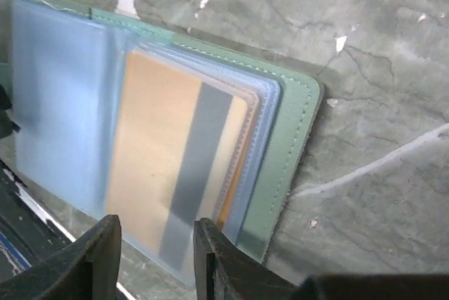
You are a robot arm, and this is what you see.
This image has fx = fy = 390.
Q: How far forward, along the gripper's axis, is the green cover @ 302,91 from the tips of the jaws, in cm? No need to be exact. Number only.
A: 2
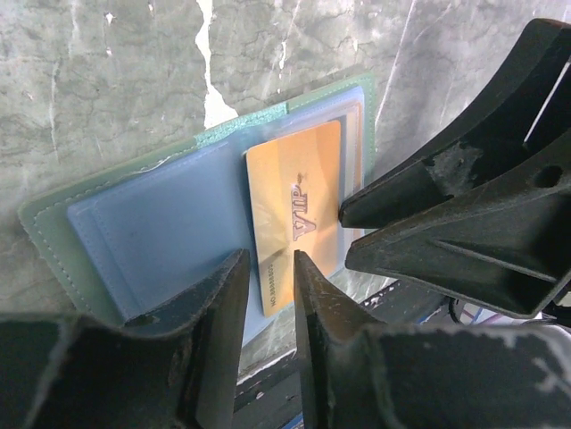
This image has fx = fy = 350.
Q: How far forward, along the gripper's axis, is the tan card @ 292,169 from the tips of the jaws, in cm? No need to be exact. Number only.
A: 4
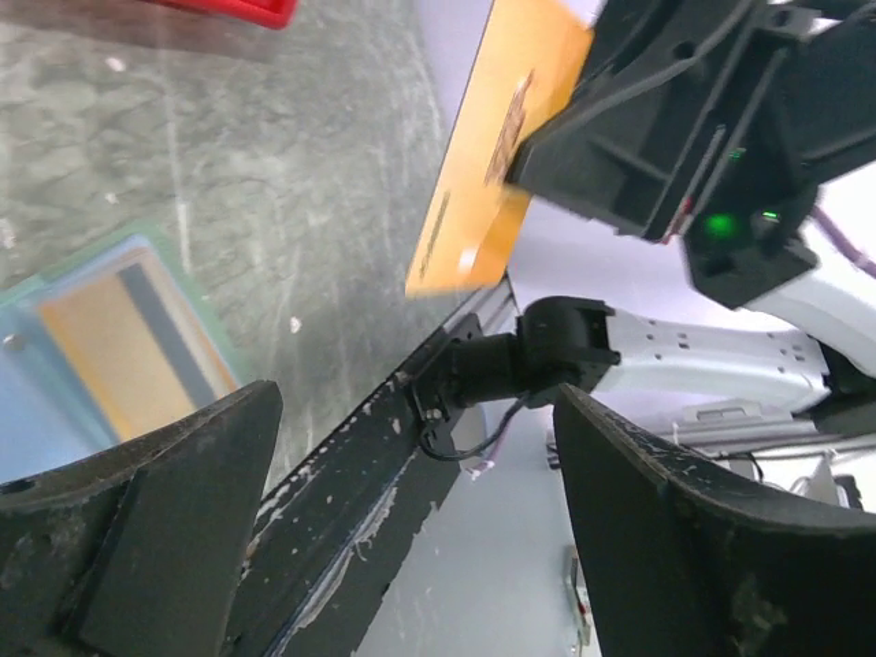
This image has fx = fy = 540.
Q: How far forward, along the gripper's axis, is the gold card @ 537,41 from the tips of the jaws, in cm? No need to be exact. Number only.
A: 7
